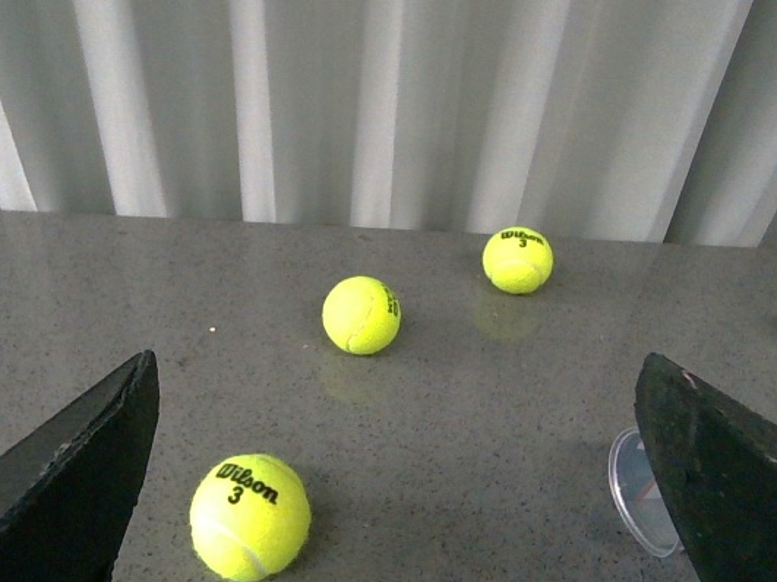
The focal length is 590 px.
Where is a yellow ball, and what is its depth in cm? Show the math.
Pixel: (249, 509)
Opposite edges: (192, 529), (308, 506)
Apparent size = √((308 − 192)² + (529 − 506)²) = 118 px
Real size ≈ 6.5 cm
Distance from the camera = focal length × real size / apparent size = 590 × 6.5 / 118 = 32.5 cm
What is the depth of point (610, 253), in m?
0.696
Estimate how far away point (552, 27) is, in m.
0.580
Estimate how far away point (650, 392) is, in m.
0.096
